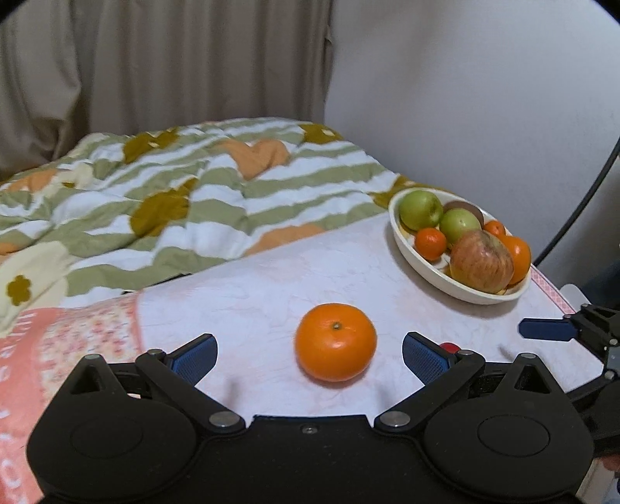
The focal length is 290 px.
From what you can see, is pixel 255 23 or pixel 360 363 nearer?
pixel 360 363

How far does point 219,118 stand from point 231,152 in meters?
0.605

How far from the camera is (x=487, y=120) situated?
2.150 ft

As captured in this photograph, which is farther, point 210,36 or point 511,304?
point 210,36

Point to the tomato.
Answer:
(448, 346)

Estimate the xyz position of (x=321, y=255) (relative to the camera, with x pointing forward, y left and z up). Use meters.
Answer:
(0.297, -0.012, 0.015)

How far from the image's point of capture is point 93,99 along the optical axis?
748mm

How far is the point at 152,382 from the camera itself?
7.7 centimetres

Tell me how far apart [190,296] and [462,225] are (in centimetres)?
29.2

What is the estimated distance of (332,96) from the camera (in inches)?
46.18

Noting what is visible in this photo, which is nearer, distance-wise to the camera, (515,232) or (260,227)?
(260,227)

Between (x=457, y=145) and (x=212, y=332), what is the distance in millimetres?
906

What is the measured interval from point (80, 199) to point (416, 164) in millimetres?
1073

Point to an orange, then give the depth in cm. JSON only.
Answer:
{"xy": [335, 341], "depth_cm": 18.4}

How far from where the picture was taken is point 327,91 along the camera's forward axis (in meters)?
1.186

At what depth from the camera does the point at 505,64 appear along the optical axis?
0.515m

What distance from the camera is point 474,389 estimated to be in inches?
3.37

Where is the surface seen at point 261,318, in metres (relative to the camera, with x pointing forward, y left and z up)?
(0.235, 0.040, -0.040)

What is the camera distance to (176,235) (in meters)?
0.493
